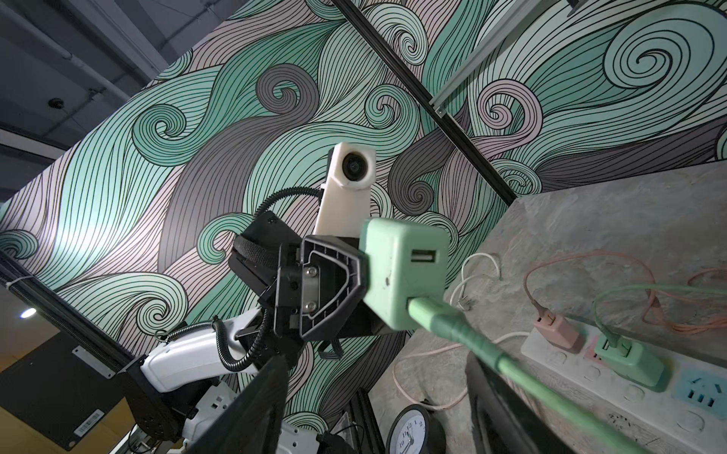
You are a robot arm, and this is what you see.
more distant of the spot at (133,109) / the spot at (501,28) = The spot at (133,109)
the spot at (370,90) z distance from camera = 781 millimetres
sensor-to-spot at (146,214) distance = 635 millimetres
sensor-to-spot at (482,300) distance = 602 millimetres
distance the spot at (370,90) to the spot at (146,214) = 678 millimetres
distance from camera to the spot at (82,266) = 601 millimetres
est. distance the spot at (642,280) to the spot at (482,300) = 283 millimetres
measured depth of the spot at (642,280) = 368 millimetres
